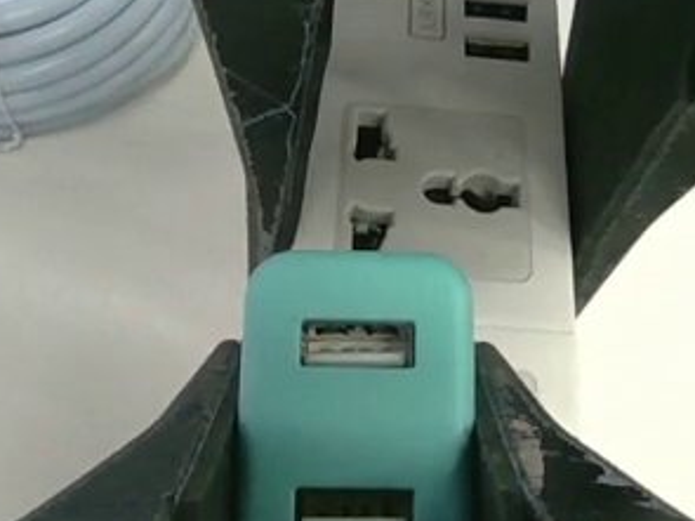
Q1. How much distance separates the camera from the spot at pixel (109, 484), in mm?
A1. ~86mm

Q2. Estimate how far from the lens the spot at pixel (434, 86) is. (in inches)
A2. ~7.4in

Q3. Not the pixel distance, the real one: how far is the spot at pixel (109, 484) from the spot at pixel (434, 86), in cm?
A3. ~11.9cm

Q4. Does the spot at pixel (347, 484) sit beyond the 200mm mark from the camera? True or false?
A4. False

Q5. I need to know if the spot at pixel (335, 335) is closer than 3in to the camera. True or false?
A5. False

